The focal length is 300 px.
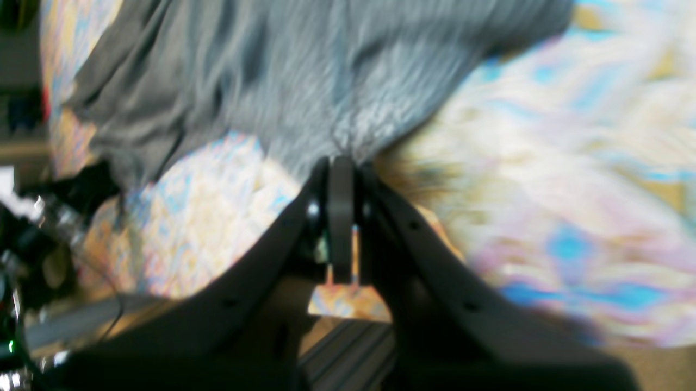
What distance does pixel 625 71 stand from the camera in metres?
0.129

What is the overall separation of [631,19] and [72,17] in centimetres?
72.6

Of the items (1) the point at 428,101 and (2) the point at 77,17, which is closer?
(1) the point at 428,101

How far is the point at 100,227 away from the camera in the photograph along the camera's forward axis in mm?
563

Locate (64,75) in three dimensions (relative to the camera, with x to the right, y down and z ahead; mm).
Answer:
(-535, -226, 552)

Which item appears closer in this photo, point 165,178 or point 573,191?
point 573,191

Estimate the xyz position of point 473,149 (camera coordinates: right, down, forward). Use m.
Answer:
(0.065, -0.024, 0.155)

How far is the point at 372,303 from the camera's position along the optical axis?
215mm

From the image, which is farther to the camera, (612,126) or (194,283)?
(194,283)

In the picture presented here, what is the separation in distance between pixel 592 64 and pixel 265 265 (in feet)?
0.540

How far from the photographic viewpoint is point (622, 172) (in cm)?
13.4

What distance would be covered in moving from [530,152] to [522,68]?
0.041 metres

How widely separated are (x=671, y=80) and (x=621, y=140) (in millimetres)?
28

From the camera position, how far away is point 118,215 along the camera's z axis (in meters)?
0.503

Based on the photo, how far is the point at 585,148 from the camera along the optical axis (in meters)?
0.140

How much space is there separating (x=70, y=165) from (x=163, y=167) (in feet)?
1.433

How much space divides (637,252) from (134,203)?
22.25 inches

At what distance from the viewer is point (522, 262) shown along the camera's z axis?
0.161 metres

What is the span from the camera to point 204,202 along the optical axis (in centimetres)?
34.8

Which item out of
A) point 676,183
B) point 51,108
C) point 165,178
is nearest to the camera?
point 676,183

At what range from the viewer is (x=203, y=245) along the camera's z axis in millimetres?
365

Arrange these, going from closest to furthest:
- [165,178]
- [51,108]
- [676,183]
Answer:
[676,183] → [165,178] → [51,108]

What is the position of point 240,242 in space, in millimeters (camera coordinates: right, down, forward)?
(-118, 50, 321)
